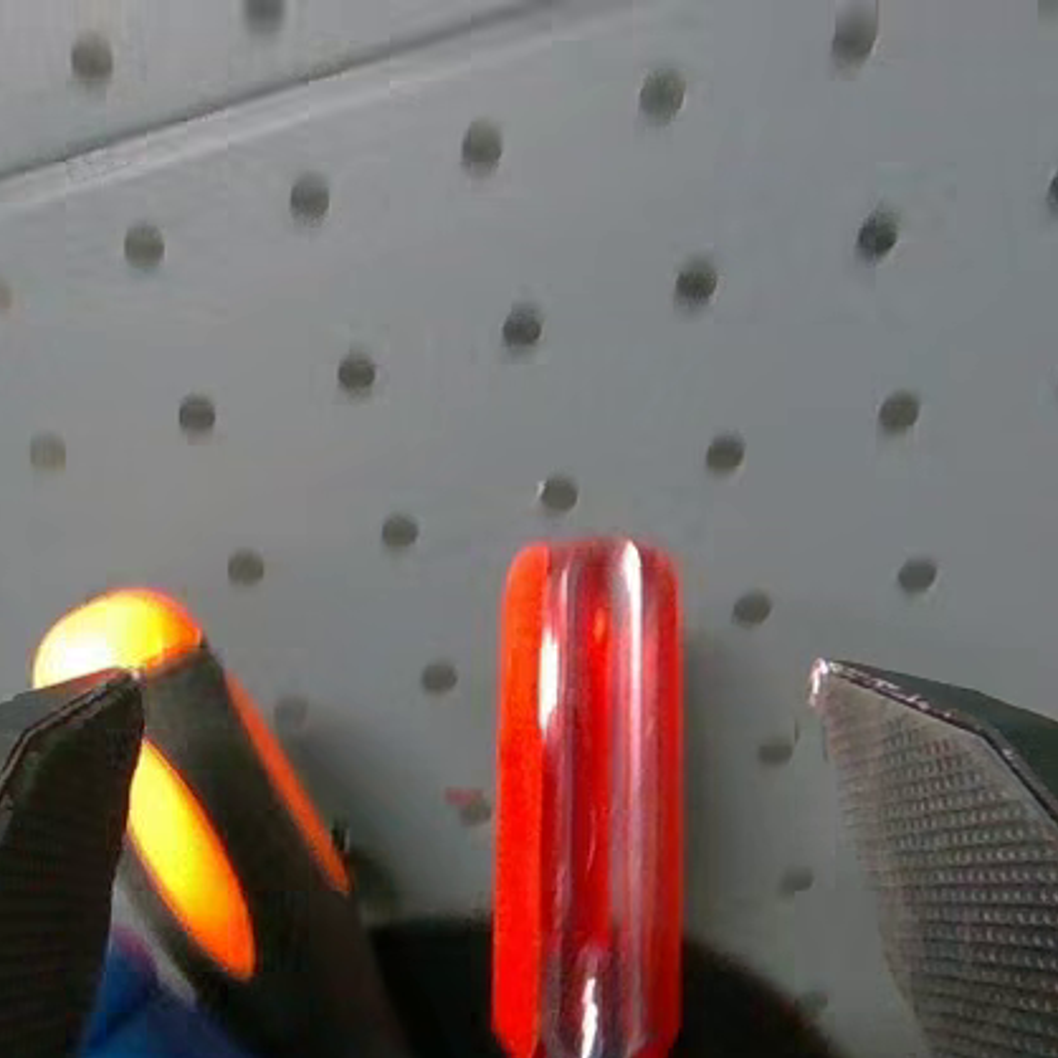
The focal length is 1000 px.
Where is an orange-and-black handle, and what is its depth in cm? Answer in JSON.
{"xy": [234, 871], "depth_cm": 12.7}
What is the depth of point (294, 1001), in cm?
13.2
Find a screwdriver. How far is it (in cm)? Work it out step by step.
Location: (588, 732)
Edge pixels: (496, 876), (679, 877)
Span in pixels = sqrt((679 - 496)^2 + (877 - 876)^2) = 183 px
Actual span ≈ 2.3 cm
Depth = focal length * actual span / span in pixels = 1000 * 2.3 / 183 = 12.6 cm
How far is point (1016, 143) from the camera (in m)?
0.14
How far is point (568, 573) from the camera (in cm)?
13.5
